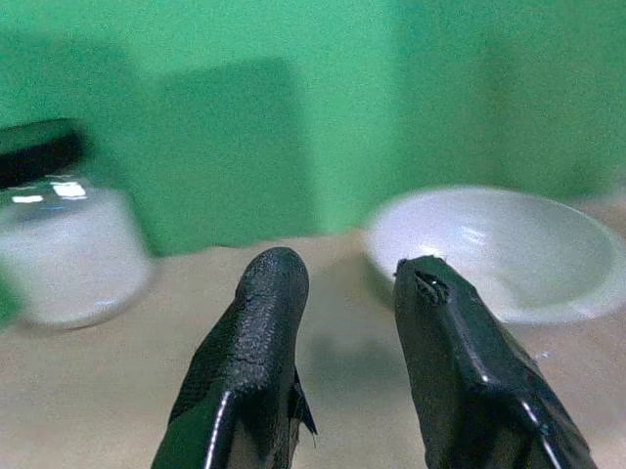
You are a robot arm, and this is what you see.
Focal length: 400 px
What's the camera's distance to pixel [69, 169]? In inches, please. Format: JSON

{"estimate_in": 12}

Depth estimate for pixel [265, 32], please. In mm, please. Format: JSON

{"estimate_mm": 315}

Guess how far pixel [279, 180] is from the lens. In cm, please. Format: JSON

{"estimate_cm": 38}

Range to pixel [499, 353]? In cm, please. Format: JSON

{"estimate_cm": 6}

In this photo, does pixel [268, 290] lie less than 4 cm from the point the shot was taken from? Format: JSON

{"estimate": false}

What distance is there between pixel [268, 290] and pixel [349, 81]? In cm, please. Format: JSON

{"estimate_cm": 30}

